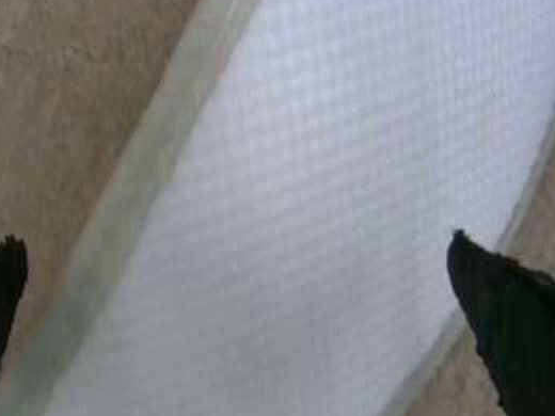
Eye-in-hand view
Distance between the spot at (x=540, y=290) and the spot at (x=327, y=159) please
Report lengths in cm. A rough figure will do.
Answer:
5
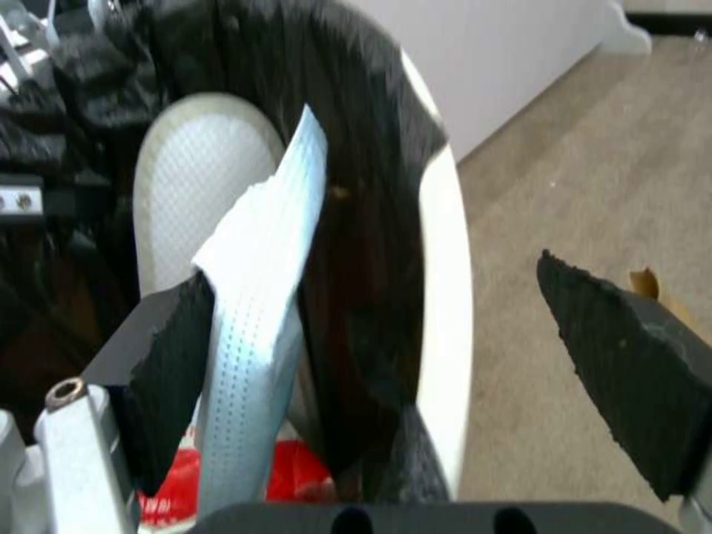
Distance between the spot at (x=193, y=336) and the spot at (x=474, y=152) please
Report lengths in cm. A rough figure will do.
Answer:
92
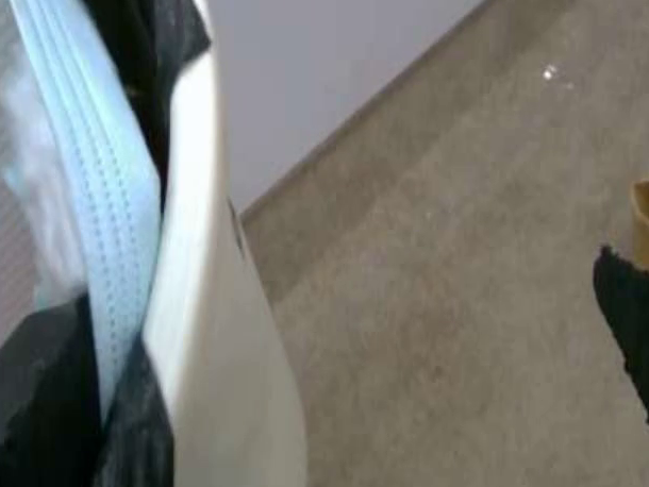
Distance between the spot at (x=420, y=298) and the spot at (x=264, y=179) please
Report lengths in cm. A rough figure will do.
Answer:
29
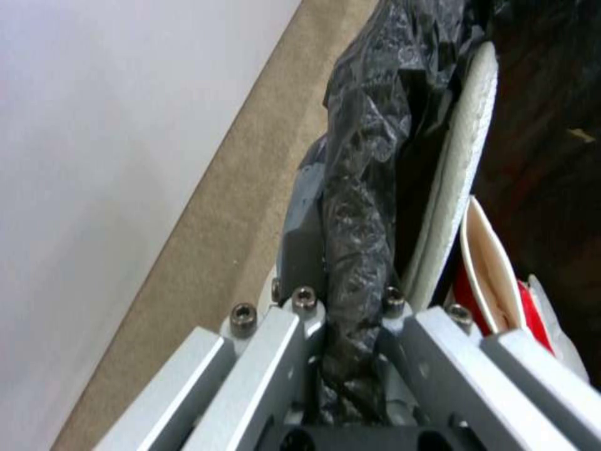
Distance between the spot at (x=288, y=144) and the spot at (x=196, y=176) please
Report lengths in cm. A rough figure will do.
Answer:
22
